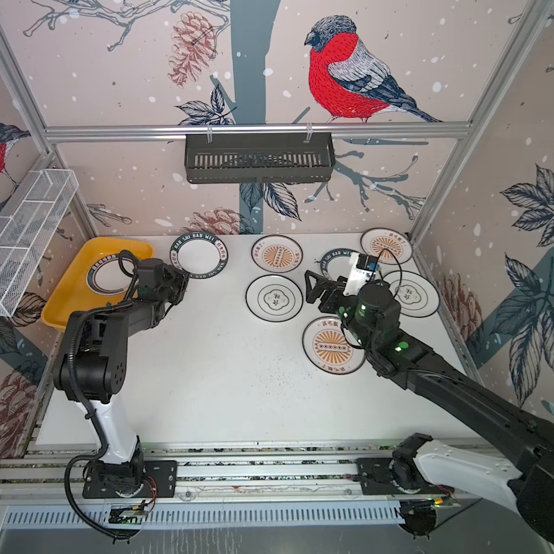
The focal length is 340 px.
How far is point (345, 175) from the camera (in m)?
1.09
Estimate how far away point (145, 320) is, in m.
0.70
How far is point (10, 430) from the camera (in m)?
0.82
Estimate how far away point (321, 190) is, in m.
1.13
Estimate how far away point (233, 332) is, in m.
0.99
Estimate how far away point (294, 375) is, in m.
0.90
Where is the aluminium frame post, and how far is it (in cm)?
(63, 162), 101.2 cm
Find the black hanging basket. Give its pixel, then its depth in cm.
(232, 161), 107.2 cm
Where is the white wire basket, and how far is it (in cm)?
(3, 270), 73.5 cm
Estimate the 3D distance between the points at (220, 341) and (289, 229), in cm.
50.5
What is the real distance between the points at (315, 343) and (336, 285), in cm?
33.3
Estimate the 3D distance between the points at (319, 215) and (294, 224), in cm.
9.4
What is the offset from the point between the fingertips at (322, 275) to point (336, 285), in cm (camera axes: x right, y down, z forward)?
0.3, 1.7, -10.4
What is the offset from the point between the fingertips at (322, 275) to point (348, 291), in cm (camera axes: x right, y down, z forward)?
2.8, 2.8, -9.9
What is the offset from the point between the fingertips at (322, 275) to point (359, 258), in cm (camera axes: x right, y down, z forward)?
4.7, -3.8, -10.9
